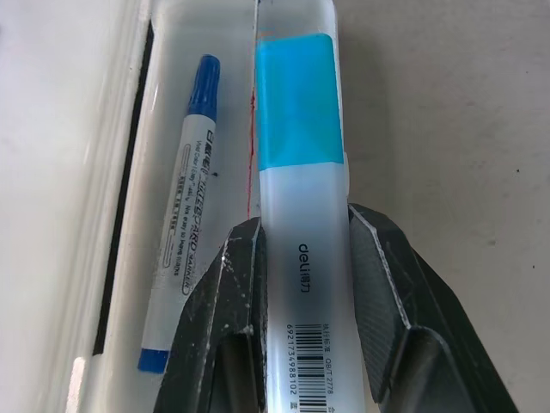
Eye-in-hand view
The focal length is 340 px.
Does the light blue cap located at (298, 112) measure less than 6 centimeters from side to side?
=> yes
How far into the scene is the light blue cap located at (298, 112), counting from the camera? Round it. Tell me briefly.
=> The distance from the camera to the light blue cap located at (298, 112) is 10 centimeters.
